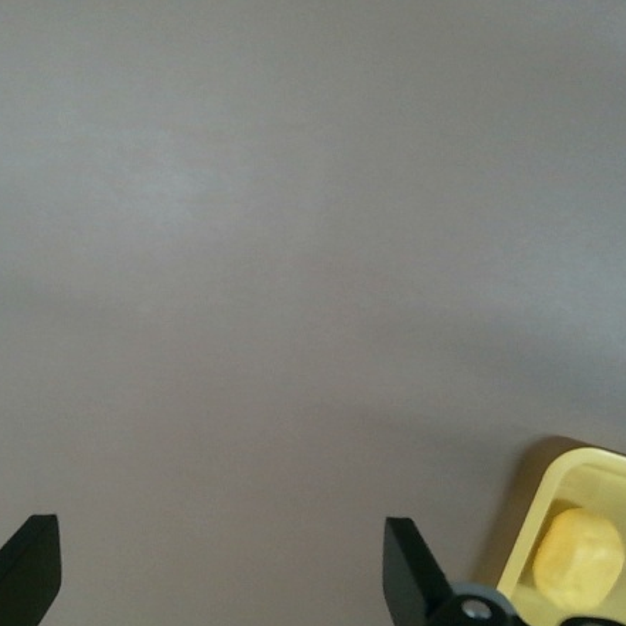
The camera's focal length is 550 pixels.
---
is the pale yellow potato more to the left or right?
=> Right
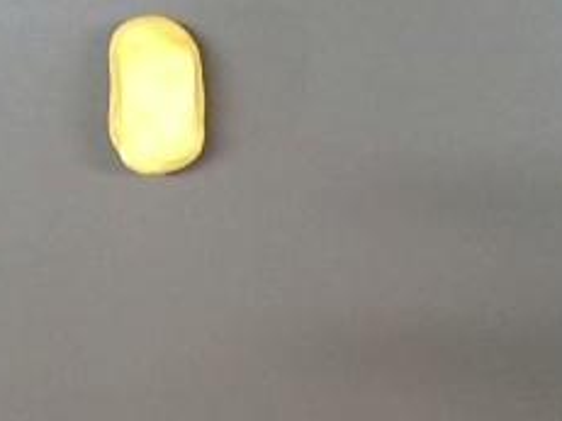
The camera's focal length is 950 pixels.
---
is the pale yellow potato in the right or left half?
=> Left
